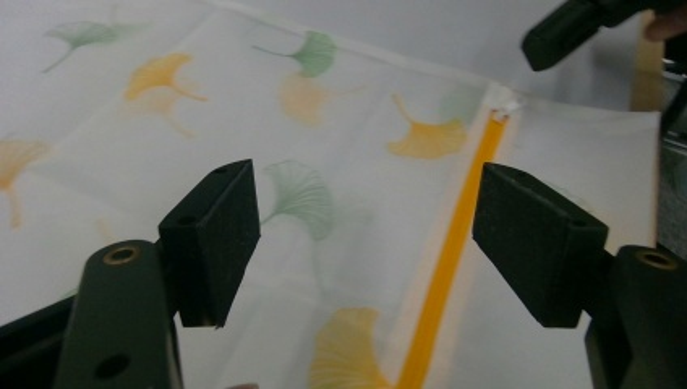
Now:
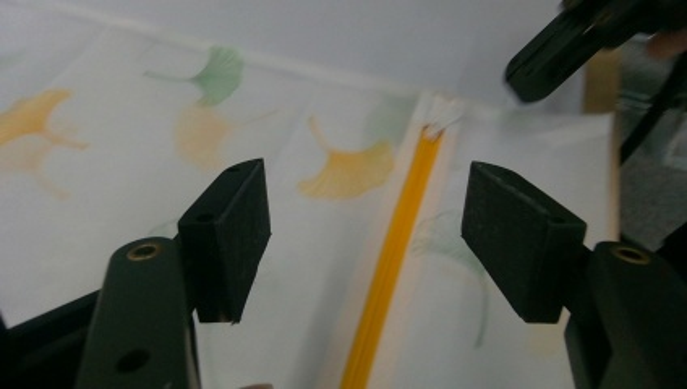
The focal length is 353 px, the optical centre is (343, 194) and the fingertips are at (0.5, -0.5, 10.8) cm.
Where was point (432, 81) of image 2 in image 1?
[498, 74]
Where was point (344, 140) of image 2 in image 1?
[423, 114]
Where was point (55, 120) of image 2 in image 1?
[181, 77]
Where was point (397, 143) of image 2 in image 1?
[469, 121]
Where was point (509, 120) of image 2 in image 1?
[565, 112]
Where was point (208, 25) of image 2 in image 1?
[303, 13]
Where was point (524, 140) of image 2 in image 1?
[578, 130]
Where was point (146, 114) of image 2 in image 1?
[254, 79]
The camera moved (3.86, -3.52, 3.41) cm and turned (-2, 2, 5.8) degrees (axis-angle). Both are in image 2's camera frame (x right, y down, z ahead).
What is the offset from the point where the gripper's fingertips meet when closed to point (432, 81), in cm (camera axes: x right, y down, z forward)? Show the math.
In image 1: (498, 74)
Lens distortion: small
Without the rotation = (498, 74) rotated by (2, -2, -5.8) degrees = (472, 47)
Parallax in x = 472 - 432 = 40 px
Pixels from centre = 472 - 343 = 129 px
Depth = (focal length * move right - pixels from centre * move ahead) / parallax = (353 * 3.86 - 129 * 3.41) / 40 = (1362.58 - 439.89) / 40 = 922.69 / 40 = 23.1 cm
Right of the camera = (x - centre x) * depth / focal length = (432 - 343) * 23.1 / 353 = 5.8 cm
Down from the camera = (y - centre y) * depth / focal length = (81 - 194) * 23.1 / 353 = -7.4 cm
Offset = (right, down, depth) - fingertips = (5.8, -7.4, 23.1) - (0.5, -0.5, 10.8) = (5.3, -6.9, 12.3) cm
If I closed now, would that point be between the fingertips? no
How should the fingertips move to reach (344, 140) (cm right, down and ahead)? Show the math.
In image 1: (423, 114)
Lens distortion: small
Without the rotation = (423, 114) rotated by (2, -2, -5.8) degrees = (402, 94)
Parallax in x = 402 - 344 = 58 px
Pixels from centre = 402 - 343 = 59 px
Depth = (focal length * move right - pixels from centre * move ahead) / parallax = (353 * 3.86 - 59 * 3.41) / 58 = (1362.58 - 201.19) / 58 = 1161.39 / 58 = 20.0 cm
Right of the camera = (x - centre x) * depth / focal length = (344 - 343) * 20.0 / 353 = 0.1 cm
Down from the camera = (y - centre y) * depth / focal length = (140 - 194) * 20.0 / 353 = -3.1 cm
Offset = (right, down, depth) - fingertips = (0.1, -3.1, 20.0) - (0.5, -0.5, 10.8) = (-0.4, -2.6, 9.2) cm
If I closed now, would that point be between the fingertips? no
